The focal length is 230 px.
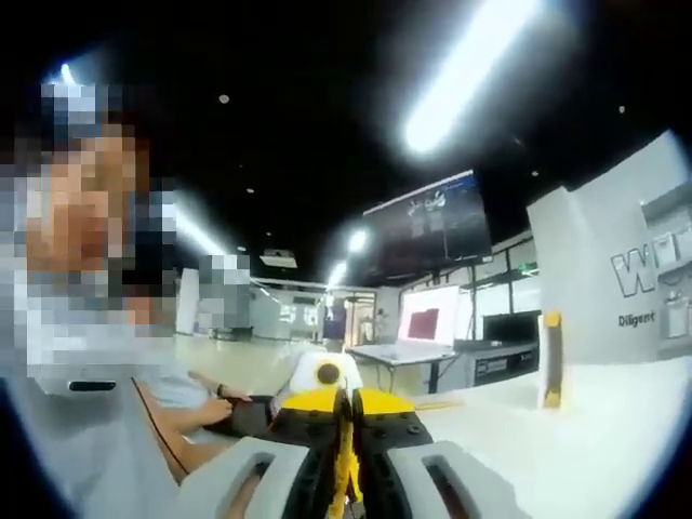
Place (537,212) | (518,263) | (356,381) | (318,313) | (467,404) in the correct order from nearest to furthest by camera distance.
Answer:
(356,381), (467,404), (537,212), (518,263), (318,313)

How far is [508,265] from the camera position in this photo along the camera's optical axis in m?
3.355

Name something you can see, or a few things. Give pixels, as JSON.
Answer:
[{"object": "upright yellow-tipped post", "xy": [551, 361]}]

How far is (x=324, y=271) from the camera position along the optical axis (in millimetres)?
5181

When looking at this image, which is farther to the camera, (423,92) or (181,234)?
(181,234)

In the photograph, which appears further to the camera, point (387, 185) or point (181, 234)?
point (181, 234)

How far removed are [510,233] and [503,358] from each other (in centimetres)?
242.0

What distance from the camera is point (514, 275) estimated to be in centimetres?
321.2

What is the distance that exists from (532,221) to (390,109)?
7.563 ft

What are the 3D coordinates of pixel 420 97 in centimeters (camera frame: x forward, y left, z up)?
(139.8, -60.1, 153.3)

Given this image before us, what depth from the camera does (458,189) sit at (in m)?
0.734

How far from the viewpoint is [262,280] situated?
199.12 inches

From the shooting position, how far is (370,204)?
3.052 m

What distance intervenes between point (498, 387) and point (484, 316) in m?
3.567

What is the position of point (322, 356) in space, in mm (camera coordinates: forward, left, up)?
(231, 27, -81)

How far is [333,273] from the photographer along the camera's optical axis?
16.965 ft

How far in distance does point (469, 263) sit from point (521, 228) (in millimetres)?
3546

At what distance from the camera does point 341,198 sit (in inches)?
116.02
